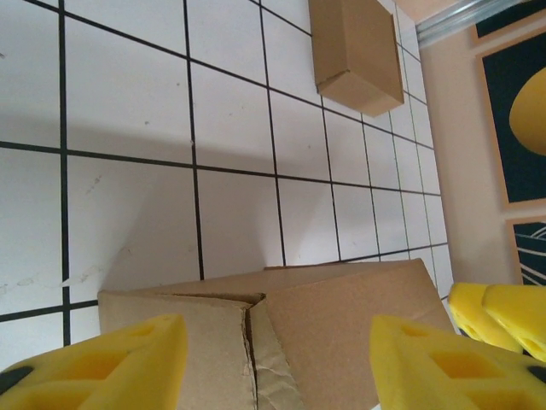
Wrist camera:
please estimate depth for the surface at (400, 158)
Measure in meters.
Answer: 0.590 meters
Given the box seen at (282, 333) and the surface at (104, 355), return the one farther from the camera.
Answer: the box seen at (282, 333)
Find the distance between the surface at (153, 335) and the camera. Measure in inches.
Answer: 3.0 inches
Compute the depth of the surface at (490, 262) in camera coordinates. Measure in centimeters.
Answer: 67.2 centimeters
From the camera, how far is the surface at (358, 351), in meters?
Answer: 0.150 meters
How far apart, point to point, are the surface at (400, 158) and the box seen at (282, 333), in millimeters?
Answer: 534 millimeters
